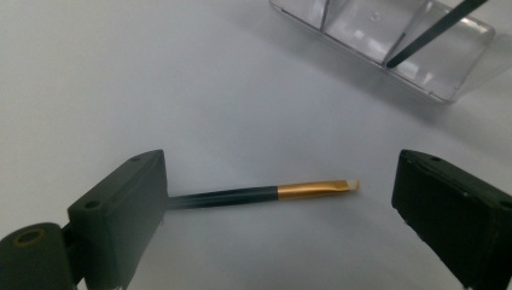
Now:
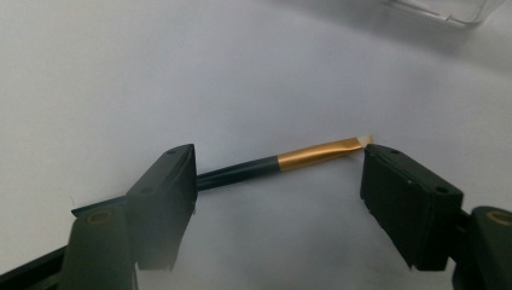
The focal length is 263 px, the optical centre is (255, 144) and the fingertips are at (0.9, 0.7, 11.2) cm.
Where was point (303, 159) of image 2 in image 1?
[297, 193]
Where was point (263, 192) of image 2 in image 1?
[255, 218]
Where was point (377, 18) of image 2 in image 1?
[374, 82]
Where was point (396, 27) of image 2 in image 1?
[389, 92]
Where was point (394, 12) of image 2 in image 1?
[388, 80]
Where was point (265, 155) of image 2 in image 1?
[256, 185]
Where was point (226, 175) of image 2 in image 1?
[212, 199]
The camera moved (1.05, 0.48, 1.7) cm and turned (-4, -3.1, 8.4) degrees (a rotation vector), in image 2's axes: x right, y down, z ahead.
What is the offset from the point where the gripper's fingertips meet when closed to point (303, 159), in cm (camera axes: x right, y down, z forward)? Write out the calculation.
Same point in image 1: (297, 193)
Lens distortion: small, but the parallax is too slight for a reliable depth
Estimated depth ~ 11.4 cm
Right of the camera = (x - centre x) * depth / focal length = (303 - 255) * 11.4 / 263 = 2.1 cm
Down from the camera = (y - centre y) * depth / focal length = (159 - 144) * 11.4 / 263 = 0.7 cm
From the fingertips = (right, down, depth) - fingertips = (2.1, 0.7, 11.4) - (0.9, 0.7, 11.2) = (1.2, 0.0, 0.2) cm
Between the fingers? yes
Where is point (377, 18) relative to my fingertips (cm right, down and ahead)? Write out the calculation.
Same point in image 1: (374, 82)
Lens distortion: small
With the camera's turn undone = (374, 82) rotated by (4, 3.1, -8.4) degrees = (382, 42)
Disparity in y = 42 - 18 = 24 px
Pixels from centre = 42 - 144 = -102 px
Depth = (focal length * move down - pixels from centre * move ahead) / disparity = (263 * 0.48 - (-102) * 1.7) / 24 = (126.24 - (-173.4)) / 24 = 299.64 / 24 = 12.5 cm
Right of the camera = (x - centre x) * depth / focal length = (377 - 255) * 12.5 / 263 = 5.8 cm
Down from the camera = (y - centre y) * depth / focal length = (18 - 144) * 12.5 / 263 = -6.0 cm
From the fingertips = (right, down, depth) - fingertips = (5.8, -6.0, 12.5) - (0.9, 0.7, 11.2) = (4.9, -6.7, 1.3) cm
Between the fingers? no
